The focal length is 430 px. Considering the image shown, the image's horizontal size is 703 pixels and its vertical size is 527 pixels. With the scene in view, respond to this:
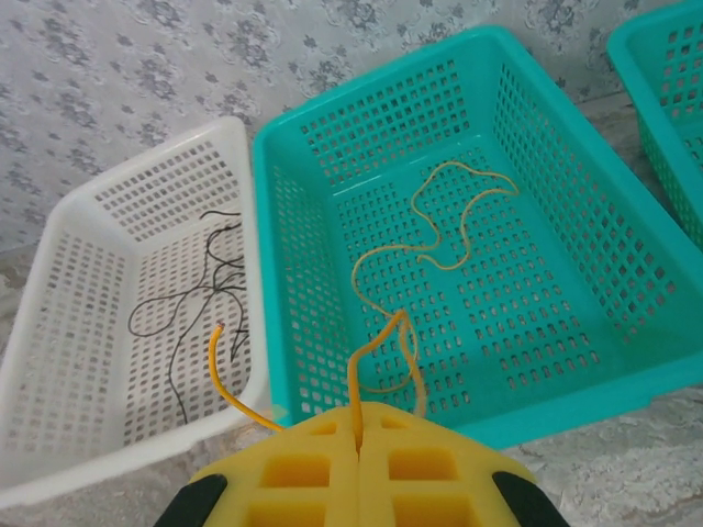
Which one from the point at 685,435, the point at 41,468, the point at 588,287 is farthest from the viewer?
the point at 41,468

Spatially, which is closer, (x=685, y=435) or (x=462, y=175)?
(x=685, y=435)

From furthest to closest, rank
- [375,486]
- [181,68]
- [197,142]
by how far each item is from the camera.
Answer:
[197,142], [181,68], [375,486]

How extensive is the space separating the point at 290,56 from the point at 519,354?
35.5cm

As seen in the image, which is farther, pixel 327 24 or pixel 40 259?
pixel 40 259

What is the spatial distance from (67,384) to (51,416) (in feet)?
0.110

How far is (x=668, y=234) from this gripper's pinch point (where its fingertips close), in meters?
0.236

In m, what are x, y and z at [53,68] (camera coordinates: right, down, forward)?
(-0.316, -0.206, 0.447)

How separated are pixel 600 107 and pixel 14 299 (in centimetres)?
80.7

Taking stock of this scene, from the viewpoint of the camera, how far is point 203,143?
1.599ft

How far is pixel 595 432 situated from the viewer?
0.293 m

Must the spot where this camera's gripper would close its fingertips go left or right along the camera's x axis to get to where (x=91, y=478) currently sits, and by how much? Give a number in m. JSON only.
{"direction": "left", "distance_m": 0.181}

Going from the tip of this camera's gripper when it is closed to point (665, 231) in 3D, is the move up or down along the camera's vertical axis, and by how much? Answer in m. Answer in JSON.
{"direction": "up", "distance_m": 0.054}

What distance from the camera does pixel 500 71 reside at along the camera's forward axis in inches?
15.42

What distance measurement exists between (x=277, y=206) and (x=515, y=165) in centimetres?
23.1

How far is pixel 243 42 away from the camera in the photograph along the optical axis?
0.421 m

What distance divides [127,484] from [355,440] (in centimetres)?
42.9

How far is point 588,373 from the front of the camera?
1.015 feet

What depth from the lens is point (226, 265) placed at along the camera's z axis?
1.627 ft

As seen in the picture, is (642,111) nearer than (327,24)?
Yes

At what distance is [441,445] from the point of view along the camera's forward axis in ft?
0.235

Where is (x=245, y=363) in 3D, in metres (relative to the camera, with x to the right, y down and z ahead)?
(-0.104, 0.097, 0.416)

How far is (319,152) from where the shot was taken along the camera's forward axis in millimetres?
460

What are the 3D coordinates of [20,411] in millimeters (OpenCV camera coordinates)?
(-292, 129, 373)

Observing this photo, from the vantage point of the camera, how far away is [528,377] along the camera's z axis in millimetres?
324

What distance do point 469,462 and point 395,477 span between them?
0.013m

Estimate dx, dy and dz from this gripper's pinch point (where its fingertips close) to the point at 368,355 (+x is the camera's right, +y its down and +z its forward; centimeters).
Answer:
(1.3, 4.5, 28.6)
